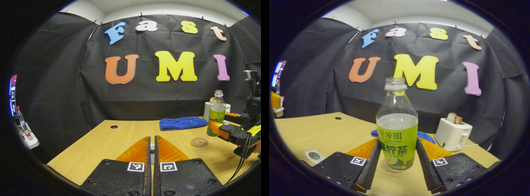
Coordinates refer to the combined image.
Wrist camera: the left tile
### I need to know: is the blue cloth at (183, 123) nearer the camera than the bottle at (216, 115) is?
Nope

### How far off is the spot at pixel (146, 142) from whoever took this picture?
12.3cm

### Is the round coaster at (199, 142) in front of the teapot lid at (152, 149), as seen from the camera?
Nope

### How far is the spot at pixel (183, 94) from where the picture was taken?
60.7cm

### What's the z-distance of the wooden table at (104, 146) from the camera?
37.3cm

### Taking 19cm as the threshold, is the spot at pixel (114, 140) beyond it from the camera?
Yep

